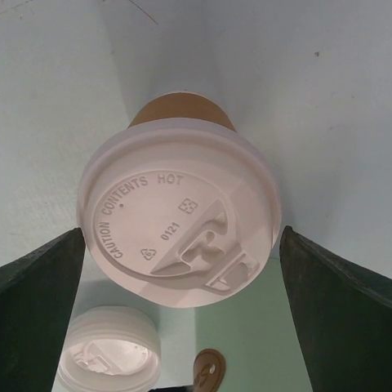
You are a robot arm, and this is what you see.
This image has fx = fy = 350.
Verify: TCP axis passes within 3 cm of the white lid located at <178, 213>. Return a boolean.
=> true
